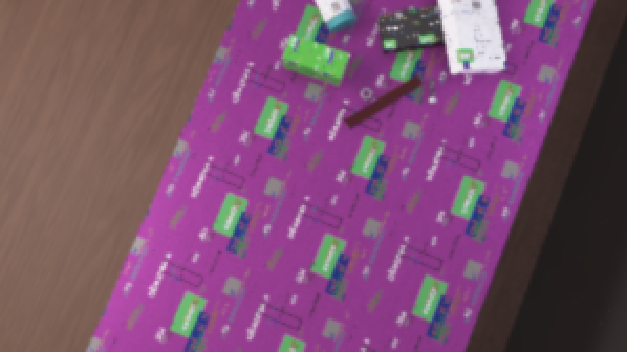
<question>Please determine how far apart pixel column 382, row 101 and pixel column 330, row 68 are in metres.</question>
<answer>0.103 meters</answer>
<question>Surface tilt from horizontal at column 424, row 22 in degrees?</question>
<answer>0°</answer>
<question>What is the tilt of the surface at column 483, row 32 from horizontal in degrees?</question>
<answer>28°</answer>
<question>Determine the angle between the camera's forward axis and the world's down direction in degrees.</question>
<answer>5°</answer>
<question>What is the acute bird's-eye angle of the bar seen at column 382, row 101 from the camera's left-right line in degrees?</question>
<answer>32°</answer>
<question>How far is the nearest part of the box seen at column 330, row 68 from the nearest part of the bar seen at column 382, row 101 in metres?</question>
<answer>0.049 meters</answer>
